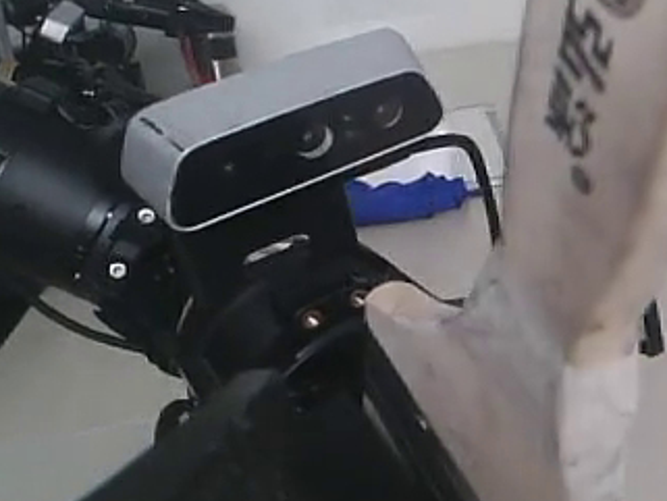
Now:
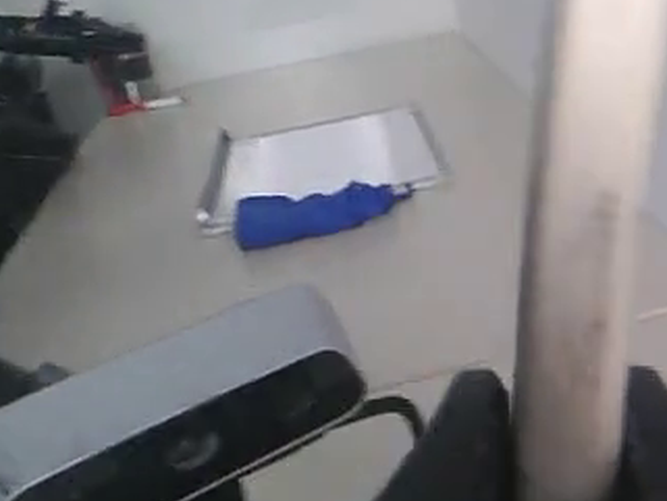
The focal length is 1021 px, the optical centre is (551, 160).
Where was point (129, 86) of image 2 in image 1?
[215, 63]
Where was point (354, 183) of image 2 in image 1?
[429, 175]
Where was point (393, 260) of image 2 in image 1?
[463, 251]
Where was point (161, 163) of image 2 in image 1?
hidden
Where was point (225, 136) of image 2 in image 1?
hidden
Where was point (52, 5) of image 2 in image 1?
out of view
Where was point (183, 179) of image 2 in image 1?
hidden
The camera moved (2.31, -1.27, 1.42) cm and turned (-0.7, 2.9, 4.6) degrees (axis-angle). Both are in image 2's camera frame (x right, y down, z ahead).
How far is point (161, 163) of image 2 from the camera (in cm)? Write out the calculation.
Match in image 1: hidden, so can't triangulate
Depth ≈ 151.5 cm
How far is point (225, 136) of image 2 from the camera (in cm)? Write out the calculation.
Match in image 1: hidden, so can't triangulate
Depth ≈ 159.6 cm
